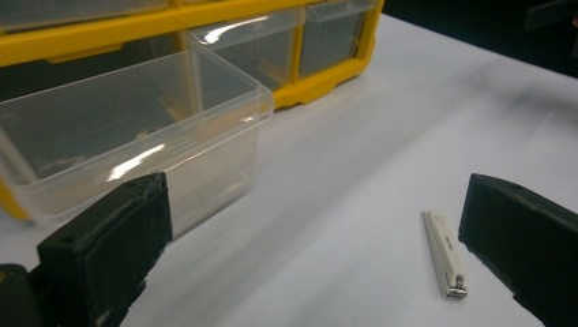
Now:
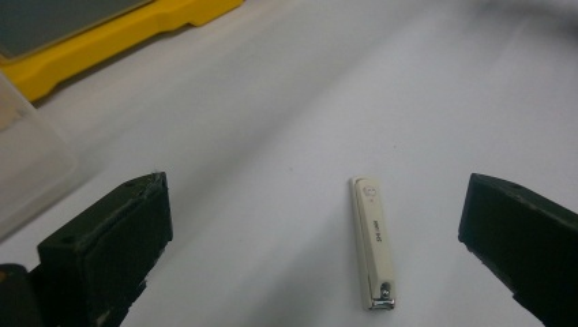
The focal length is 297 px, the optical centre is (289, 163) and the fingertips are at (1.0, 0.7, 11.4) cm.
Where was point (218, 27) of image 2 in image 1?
[317, 106]
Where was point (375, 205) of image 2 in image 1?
[445, 227]
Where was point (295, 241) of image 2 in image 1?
[386, 248]
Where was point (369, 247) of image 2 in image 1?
[444, 252]
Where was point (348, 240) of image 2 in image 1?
[425, 251]
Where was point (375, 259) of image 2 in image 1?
[450, 260]
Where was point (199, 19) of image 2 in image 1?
[306, 99]
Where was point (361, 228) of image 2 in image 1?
[436, 241]
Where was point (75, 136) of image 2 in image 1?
[233, 168]
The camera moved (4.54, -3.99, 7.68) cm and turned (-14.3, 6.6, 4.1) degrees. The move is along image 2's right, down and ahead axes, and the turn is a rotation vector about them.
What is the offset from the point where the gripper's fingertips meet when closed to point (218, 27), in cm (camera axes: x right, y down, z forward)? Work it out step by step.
In image 1: (317, 106)
Lens distortion: small
Corrected for the turn = (317, 106) rotated by (14.3, -6.6, -4.1) degrees = (276, 23)
Shift in x = 276 − 218 = 58 px
Pixels from centre = 276 − 289 = -13 px
Depth = (focal length × move right − pixels from centre × move ahead) ÷ shift = (297 × 4.54 − (-13) × 7.68) ÷ 58 = (1348.38 − (-99.84)) ÷ 58 = 1448.22 ÷ 58 = 25.0 cm
Right of the camera = (x − centre x) × depth ÷ focal length = (218 − 289) × 25.0 ÷ 297 = -6.0 cm
Down from the camera = (y − centre y) × depth ÷ focal length = (27 − 163) × 25.0 ÷ 297 = -11.4 cm
From the fingertips = (right, down, depth) − fingertips = (-6.0, -11.4, 25.0) − (1.0, 0.7, 11.4) = (-7.0, -12.1, 13.6) cm
Would closing now pinch that exact spot? no
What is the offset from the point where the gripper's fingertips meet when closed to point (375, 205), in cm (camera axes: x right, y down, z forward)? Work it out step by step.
In image 1: (445, 227)
Lens distortion: small
Corrected for the turn = (445, 227) rotated by (14.3, -6.6, -4.1) degrees = (403, 141)
Shift in y = 141 − 205 = -64 px
Pixels from centre = 141 − 163 = -22 px
Depth = (focal length × move down − pixels from centre × move ahead) ÷ shift = (297 × (-3.99) − (-22) × 7.68) ÷ (-64) = (-1185.03 − (-168.96)) ÷ (-64) = -1016.07 ÷ (-64) = 15.9 cm
Right of the camera = (x − centre x) × depth ÷ focal length = (375 − 289) × 15.9 ÷ 297 = 4.6 cm
Down from the camera = (y − centre y) × depth ÷ focal length = (205 − 163) × 15.9 ÷ 297 = 2.2 cm
From the fingertips = (right, down, depth) − fingertips = (4.6, 2.2, 15.9) − (1.0, 0.7, 11.4) = (3.6, 1.5, 4.5) cm
Would closing now pinch that exact spot? no
